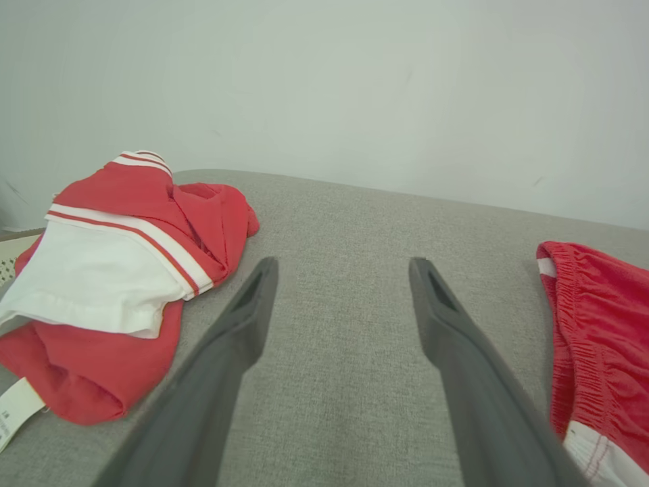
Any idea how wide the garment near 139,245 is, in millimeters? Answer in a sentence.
The real-world width of the garment near 139,245 is close to 167 mm.
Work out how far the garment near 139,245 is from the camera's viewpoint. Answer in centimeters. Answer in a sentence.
The camera is separated from the garment near 139,245 by 22.4 cm.
